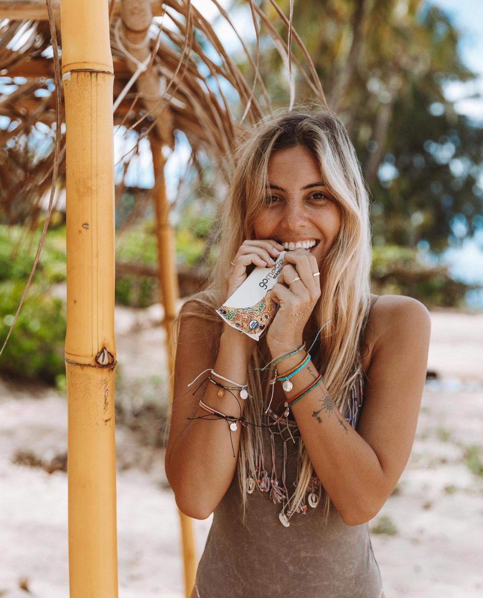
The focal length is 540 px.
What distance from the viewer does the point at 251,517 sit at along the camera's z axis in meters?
1.41

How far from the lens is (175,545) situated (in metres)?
3.82

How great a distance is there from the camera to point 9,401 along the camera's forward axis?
563cm

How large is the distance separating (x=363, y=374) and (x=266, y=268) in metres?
0.39

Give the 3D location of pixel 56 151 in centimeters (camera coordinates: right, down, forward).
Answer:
(-36, -29, 106)

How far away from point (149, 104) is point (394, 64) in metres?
19.1

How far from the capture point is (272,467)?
1.40 meters

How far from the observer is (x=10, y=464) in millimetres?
4527

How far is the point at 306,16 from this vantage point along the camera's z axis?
522 inches

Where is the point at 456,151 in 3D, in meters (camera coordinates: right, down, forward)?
(9.34, -6.39, 23.52)

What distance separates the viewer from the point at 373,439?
50.7 inches

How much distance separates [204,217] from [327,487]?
2.82 m

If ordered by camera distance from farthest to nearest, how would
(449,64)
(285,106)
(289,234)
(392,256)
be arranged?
(449,64), (392,256), (285,106), (289,234)

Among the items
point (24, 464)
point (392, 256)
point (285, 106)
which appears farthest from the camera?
point (392, 256)

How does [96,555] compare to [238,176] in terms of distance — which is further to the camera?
[238,176]

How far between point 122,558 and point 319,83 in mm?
3250

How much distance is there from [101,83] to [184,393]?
80cm

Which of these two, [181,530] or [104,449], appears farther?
[181,530]

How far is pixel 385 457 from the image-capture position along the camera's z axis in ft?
4.17

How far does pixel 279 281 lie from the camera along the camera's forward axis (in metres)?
1.33

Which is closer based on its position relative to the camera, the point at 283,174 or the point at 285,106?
the point at 283,174

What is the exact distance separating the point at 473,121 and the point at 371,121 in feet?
14.9

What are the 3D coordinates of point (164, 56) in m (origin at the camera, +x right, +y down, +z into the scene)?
(-0.24, -0.77, 1.72)
